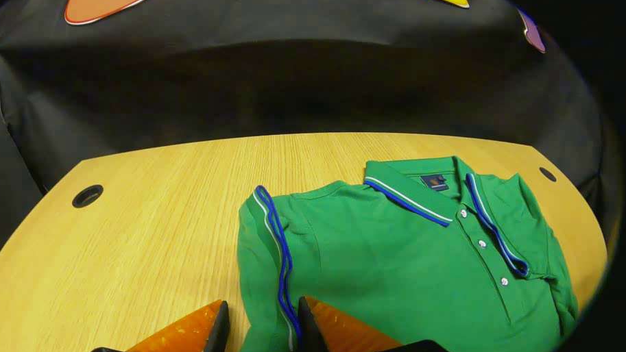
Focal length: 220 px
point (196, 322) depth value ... 8 centimetres
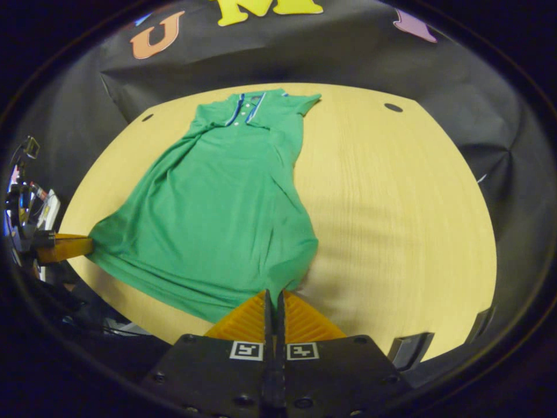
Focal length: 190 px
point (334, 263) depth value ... 19 centimetres
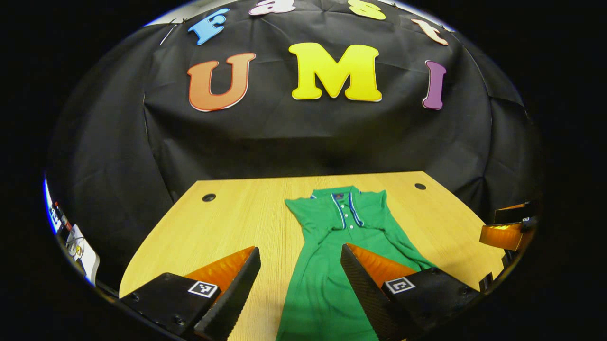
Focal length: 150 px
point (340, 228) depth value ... 31 centimetres
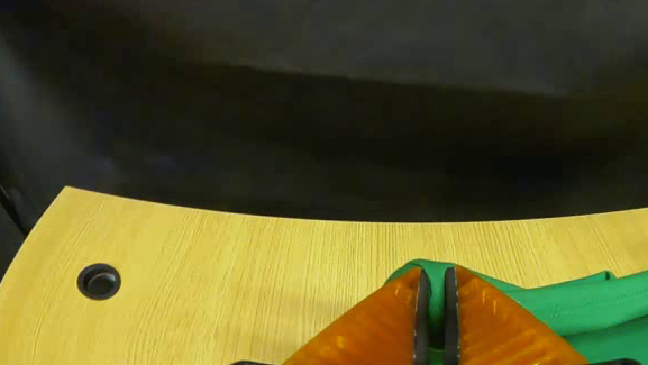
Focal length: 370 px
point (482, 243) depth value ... 30 centimetres
